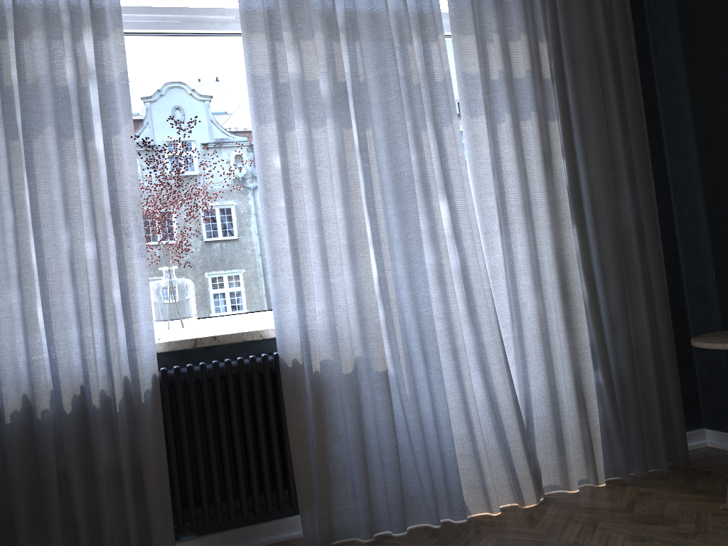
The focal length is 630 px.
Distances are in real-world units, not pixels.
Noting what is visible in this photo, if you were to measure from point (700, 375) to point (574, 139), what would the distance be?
1350 mm

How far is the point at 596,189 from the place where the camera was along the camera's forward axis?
281 centimetres

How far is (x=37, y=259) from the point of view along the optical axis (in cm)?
213

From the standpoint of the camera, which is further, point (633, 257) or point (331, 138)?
point (633, 257)

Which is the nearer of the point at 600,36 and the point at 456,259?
the point at 456,259

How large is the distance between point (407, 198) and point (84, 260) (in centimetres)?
121

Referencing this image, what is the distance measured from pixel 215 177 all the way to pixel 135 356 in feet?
2.99

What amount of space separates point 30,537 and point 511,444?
1762 mm

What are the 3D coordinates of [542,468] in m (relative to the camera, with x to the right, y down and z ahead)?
(0.76, 0.78, 2.66)

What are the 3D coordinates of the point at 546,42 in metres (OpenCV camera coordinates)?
(0.81, -1.07, 2.81)

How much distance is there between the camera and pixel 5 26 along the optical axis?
7.08 ft

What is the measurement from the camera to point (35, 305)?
6.97ft

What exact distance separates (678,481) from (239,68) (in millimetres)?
2582

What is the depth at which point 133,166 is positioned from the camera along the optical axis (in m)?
2.29

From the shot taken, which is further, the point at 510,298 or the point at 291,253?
the point at 510,298

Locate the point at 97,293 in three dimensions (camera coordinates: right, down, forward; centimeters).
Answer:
(-93, 4, 221)

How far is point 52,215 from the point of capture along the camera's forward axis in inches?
85.9

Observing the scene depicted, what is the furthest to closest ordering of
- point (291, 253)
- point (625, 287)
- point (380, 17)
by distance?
point (625, 287)
point (380, 17)
point (291, 253)

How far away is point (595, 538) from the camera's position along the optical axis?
2145 mm

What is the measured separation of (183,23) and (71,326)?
55.1 inches

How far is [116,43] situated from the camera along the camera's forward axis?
2.30 meters

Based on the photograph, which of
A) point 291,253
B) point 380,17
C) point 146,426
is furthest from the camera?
point 380,17

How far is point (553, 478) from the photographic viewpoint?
105 inches
